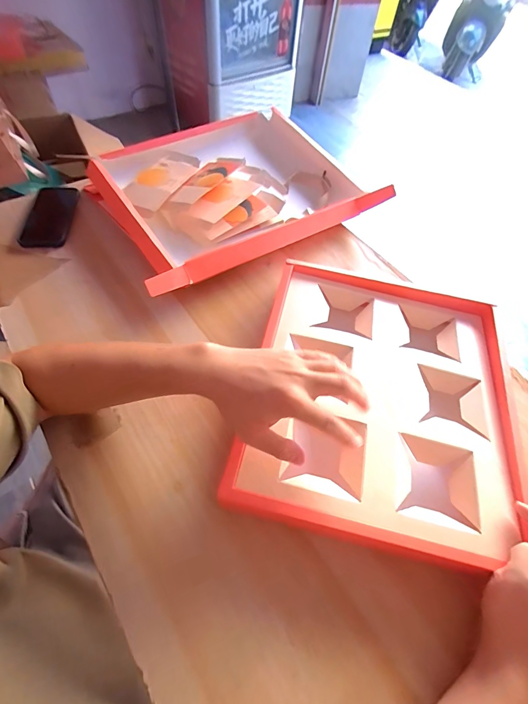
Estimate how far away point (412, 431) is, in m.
0.435
